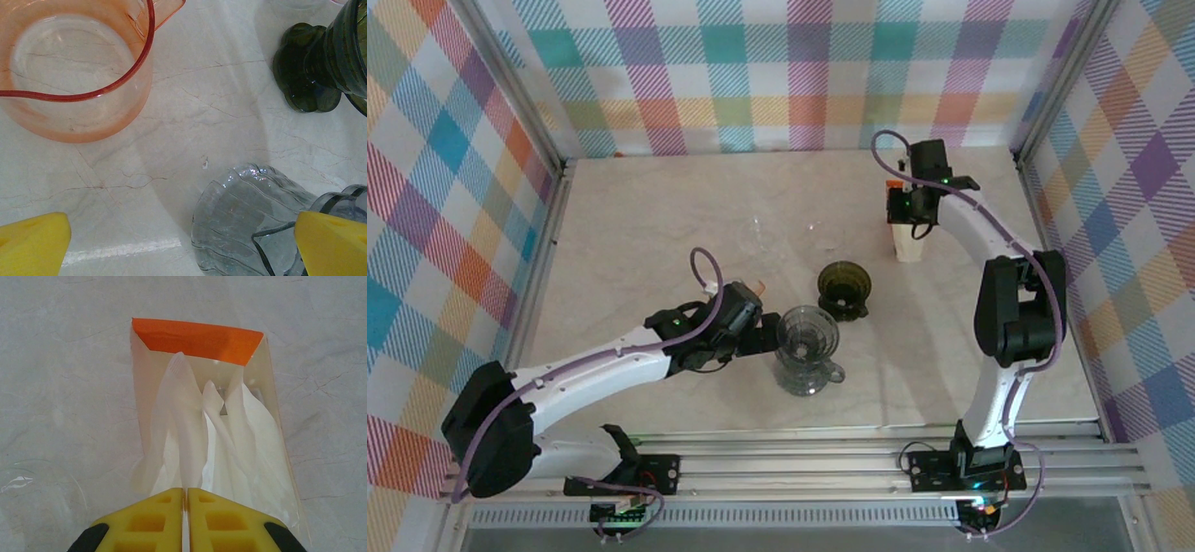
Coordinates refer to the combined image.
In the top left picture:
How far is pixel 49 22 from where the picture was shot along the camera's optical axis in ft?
0.527

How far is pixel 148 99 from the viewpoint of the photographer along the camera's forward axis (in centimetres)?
18.5

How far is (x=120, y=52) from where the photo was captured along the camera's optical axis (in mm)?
177

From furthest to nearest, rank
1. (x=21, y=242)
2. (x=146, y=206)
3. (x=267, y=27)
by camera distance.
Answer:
(x=267, y=27) → (x=146, y=206) → (x=21, y=242)

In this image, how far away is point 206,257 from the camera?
168mm

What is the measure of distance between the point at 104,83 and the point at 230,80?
0.114m

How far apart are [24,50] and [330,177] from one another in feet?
1.030

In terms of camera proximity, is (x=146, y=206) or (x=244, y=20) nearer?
(x=146, y=206)

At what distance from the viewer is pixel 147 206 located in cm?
18.2

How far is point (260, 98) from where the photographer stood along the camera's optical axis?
0.222 metres

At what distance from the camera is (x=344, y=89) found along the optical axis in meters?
0.184

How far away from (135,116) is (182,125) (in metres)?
0.041

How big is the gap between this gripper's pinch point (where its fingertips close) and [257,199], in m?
0.083

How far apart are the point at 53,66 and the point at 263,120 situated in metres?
0.188

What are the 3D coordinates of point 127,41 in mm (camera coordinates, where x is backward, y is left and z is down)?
(-177, 42, -76)

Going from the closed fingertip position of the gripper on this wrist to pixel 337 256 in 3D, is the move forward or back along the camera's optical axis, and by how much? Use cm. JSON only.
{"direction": "back", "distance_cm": 2.3}

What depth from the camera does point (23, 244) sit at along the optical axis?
0.219 feet

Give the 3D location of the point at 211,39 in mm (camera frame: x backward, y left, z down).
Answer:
(-206, -29, -91)

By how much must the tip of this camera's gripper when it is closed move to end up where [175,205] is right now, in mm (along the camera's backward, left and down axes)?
(-97, 5, 21)

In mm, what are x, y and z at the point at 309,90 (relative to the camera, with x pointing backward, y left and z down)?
(-226, -131, -49)

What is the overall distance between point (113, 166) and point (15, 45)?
0.107 m

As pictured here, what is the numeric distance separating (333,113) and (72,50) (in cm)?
27.4

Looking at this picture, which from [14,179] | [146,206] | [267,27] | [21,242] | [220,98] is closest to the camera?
[21,242]

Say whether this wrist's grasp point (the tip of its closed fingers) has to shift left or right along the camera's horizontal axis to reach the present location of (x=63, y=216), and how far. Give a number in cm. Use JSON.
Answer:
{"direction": "left", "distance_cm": 4.8}

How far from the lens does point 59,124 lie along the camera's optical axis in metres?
0.161

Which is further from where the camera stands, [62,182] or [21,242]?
[62,182]

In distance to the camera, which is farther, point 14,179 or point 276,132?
point 276,132
